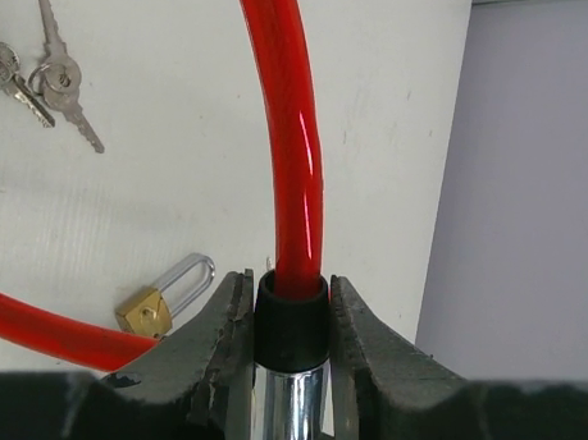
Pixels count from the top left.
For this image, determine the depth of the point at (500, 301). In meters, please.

0.680 meters.

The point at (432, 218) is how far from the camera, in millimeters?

685 millimeters.

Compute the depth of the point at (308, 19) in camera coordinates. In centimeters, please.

39.3 centimeters.

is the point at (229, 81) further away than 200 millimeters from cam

Yes.

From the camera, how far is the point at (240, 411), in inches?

3.4 inches.

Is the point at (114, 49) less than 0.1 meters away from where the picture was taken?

No.

